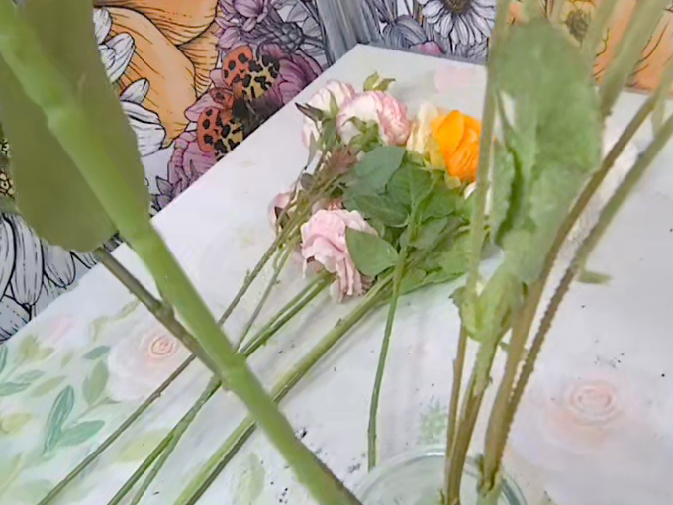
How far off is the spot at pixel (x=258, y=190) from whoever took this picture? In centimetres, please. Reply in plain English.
The camera sees the spot at pixel (x=258, y=190) at a depth of 75 cm.
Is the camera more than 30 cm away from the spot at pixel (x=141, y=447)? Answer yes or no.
Yes.
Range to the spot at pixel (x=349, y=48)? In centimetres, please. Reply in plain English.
In this image, the depth of the spot at pixel (x=349, y=48) is roughly 96 cm.
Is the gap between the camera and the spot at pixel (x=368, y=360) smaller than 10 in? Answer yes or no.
No.
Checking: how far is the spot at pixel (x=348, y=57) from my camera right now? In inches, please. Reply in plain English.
Measured from the camera, the spot at pixel (x=348, y=57) is 36 in away.
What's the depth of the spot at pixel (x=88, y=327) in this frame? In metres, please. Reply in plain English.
The distance between the lens and the spot at pixel (x=88, y=327) is 0.68 m.
